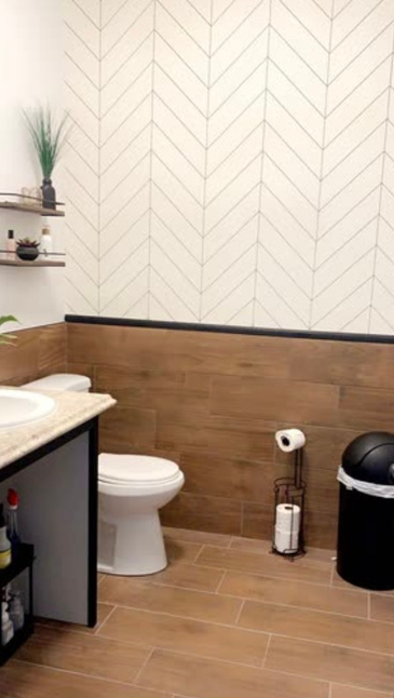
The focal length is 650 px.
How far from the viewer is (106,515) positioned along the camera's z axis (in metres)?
2.75

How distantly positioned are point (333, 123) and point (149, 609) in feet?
7.22

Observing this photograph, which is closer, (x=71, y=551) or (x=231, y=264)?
(x=71, y=551)

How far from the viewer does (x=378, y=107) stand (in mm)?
2838

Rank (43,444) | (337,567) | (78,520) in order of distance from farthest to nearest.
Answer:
(337,567)
(78,520)
(43,444)

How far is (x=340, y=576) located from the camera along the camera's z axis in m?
2.82

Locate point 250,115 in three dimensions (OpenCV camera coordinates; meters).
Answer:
(0.25, -1.06, 2.98)

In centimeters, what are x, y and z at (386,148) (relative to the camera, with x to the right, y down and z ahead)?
(83, -88, 285)

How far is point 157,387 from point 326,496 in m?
0.98

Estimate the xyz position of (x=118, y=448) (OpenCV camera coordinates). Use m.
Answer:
(-0.40, 0.51, 3.30)

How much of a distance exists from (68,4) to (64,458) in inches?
85.5

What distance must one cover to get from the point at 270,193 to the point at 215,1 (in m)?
0.88

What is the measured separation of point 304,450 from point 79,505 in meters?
1.20

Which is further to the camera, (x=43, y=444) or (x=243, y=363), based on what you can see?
(x=243, y=363)

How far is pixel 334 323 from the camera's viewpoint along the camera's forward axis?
118 inches

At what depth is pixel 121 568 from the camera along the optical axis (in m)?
2.76

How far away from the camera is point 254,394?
3100 mm

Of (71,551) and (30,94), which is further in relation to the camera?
(30,94)

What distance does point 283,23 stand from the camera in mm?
2884

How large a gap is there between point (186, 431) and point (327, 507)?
774 mm

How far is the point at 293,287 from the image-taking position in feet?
9.96

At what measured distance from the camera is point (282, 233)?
3010mm

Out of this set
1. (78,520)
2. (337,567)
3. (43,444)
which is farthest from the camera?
(337,567)
